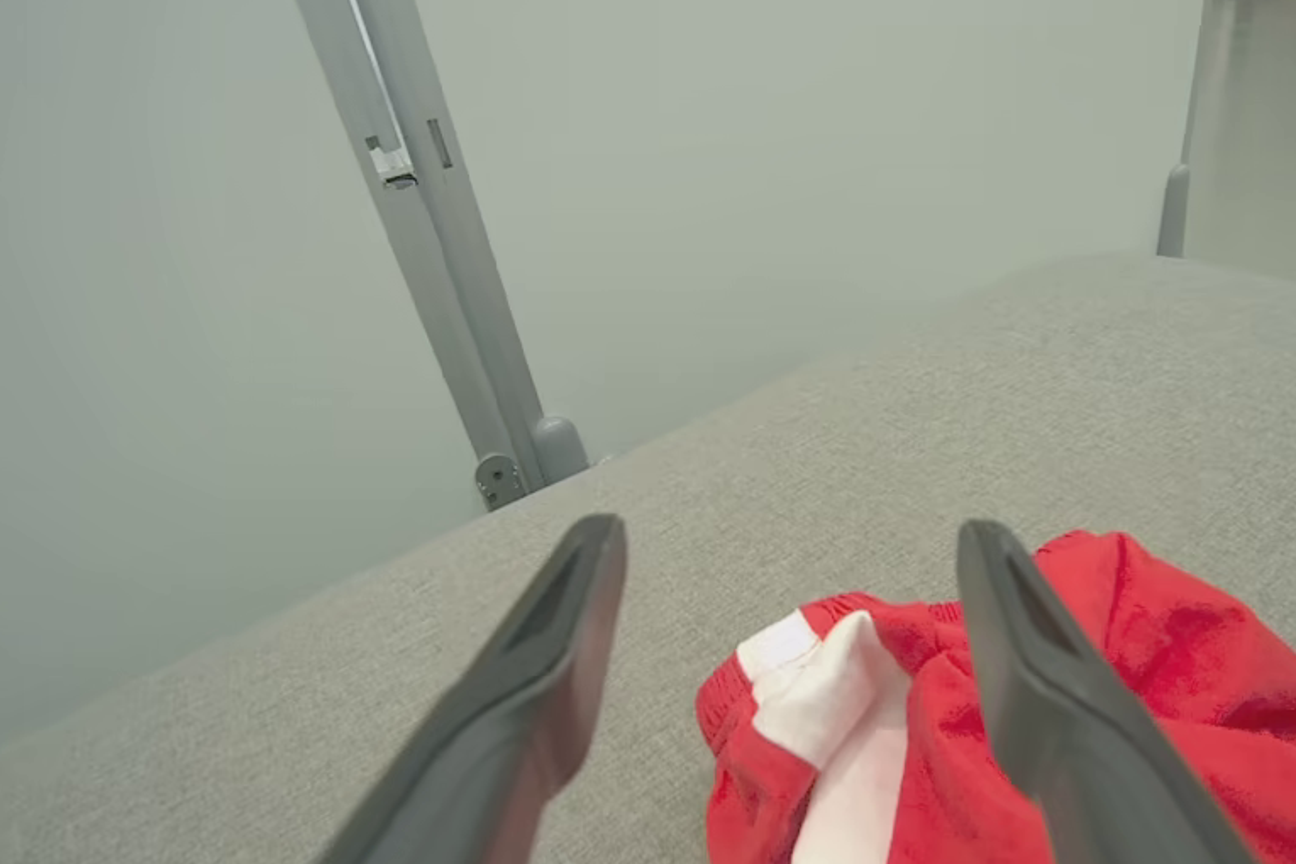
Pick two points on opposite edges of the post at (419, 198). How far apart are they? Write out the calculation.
Actual span ≈ 7.3 cm
Edges: (378, 214), (470, 180)
Apparent span = √((470 - 378)² + (214 - 180)²) = 98 px
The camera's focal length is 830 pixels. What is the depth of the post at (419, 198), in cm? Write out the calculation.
Distance from the camera = focal length · actual span / apparent span = 830 · 7.3 / 98 = 61.8 cm
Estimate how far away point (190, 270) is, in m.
0.540
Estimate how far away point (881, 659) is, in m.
0.194
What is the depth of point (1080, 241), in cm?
111.0
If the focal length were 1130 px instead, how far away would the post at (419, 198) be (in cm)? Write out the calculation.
Distance from the camera = focal length · actual span / apparent span = 1130 · 7.3 / 98 = 84.2 cm
